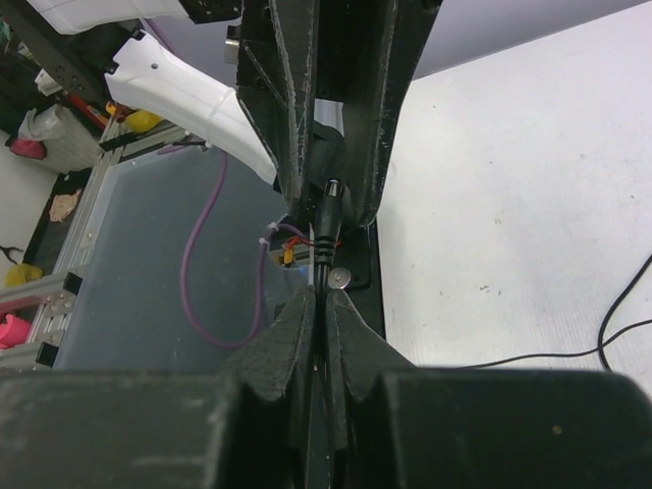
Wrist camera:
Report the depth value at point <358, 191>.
16.0 cm or so.
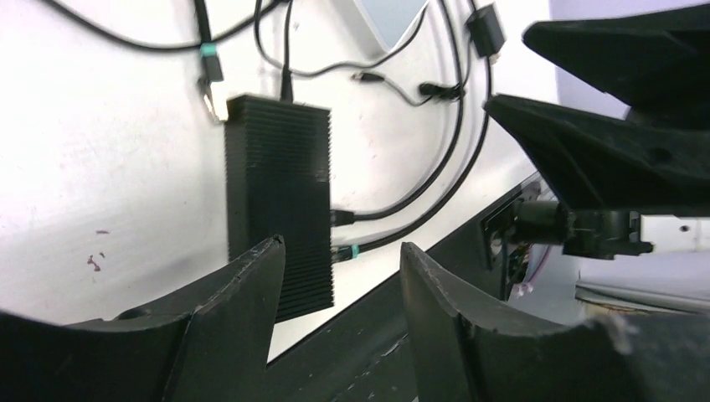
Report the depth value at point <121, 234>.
19.0 cm or so.
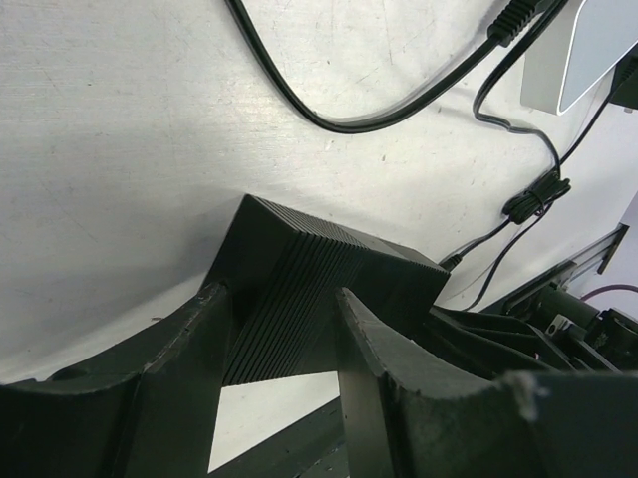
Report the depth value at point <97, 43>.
10.1 cm or so.
